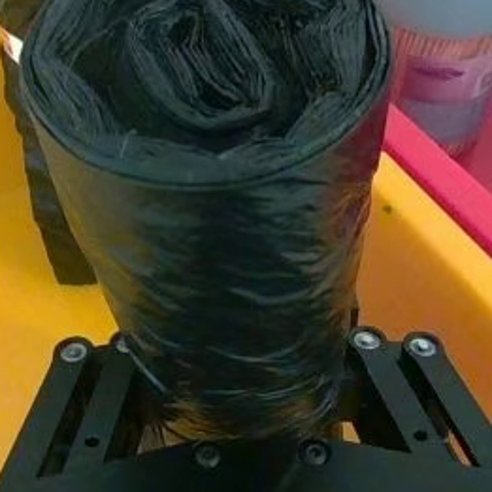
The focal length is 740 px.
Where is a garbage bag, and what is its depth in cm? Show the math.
Pixel: (206, 68)
Edge pixels: (46, 155), (368, 208)
Size in pixels = √((368 - 46)² + (208 - 155)²) = 326 px
Physical size ≈ 4.4 cm
Distance from the camera = focal length × physical size / size in pixels = 740 × 4.4 / 326 = 10.0 cm
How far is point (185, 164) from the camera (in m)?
0.086
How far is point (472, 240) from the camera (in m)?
0.186
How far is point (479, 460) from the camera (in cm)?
12.5
